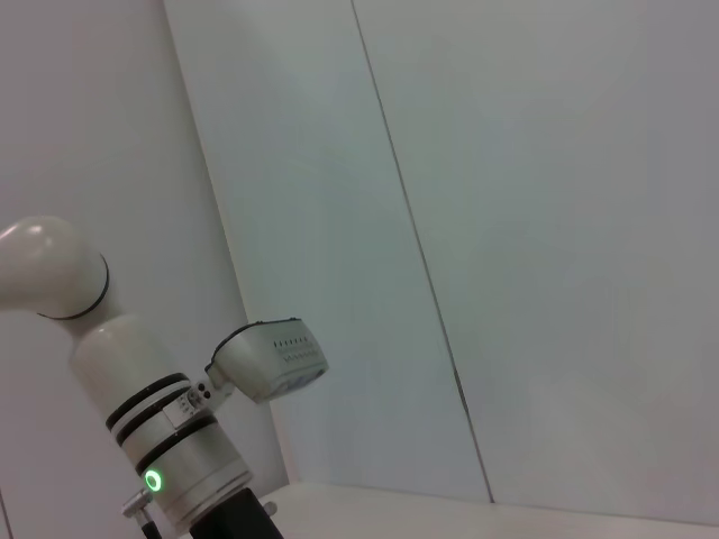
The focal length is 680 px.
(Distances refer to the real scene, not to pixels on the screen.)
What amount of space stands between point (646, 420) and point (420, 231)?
30.8cm

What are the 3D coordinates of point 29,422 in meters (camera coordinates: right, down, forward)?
(-0.419, 0.188, 0.854)

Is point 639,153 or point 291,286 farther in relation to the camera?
point 291,286

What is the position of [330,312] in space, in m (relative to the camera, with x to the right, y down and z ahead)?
(-0.050, 0.056, 0.931)

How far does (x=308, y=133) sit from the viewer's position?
901 mm

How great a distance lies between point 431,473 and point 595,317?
0.318 metres

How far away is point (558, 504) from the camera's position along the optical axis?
695mm

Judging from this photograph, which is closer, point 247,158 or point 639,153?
point 639,153

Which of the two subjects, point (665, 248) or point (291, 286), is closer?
point (665, 248)

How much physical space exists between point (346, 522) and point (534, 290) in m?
0.383

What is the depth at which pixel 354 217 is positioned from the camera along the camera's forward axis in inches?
33.83

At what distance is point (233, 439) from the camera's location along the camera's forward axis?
3.416 feet

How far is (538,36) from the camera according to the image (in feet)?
2.038

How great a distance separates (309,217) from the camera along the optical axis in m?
0.930

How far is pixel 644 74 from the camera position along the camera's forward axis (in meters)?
0.556

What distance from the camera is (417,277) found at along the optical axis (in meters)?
0.793

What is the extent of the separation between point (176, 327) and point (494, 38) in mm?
619

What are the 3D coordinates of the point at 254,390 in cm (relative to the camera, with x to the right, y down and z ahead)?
(-7.6, 8.0, 45.9)

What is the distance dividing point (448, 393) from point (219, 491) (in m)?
0.394

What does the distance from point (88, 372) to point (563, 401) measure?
43.5 cm

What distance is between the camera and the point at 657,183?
0.562 m
